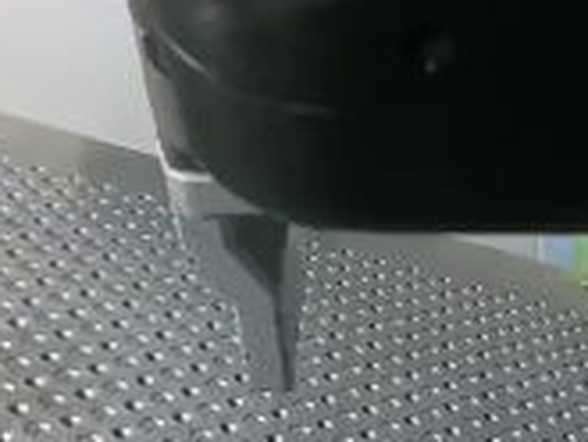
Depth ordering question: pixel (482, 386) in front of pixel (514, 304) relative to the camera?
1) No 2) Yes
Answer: 2
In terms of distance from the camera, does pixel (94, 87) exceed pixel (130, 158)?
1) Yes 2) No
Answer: 1
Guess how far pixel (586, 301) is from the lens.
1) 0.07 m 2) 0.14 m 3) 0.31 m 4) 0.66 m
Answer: 4
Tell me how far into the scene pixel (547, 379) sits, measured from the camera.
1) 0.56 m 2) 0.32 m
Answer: 1
